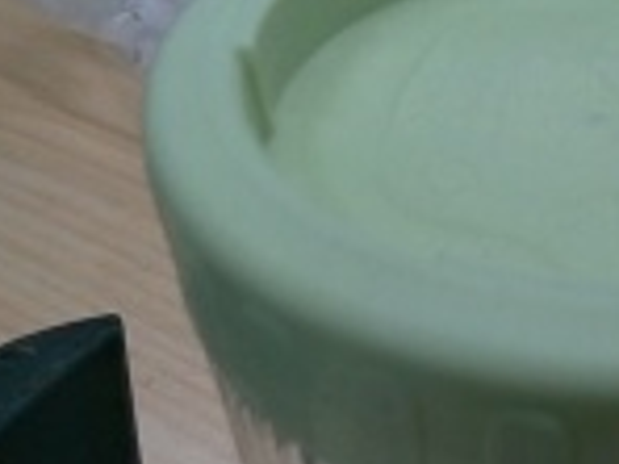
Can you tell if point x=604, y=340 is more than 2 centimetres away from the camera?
yes
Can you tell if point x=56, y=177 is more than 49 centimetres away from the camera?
no
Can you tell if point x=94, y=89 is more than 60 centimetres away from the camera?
no
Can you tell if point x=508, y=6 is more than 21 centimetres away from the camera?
no
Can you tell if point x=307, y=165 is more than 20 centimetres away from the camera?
no
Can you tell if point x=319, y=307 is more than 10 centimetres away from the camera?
no
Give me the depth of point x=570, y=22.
9.9 centimetres
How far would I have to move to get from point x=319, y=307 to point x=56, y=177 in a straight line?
26.1 centimetres
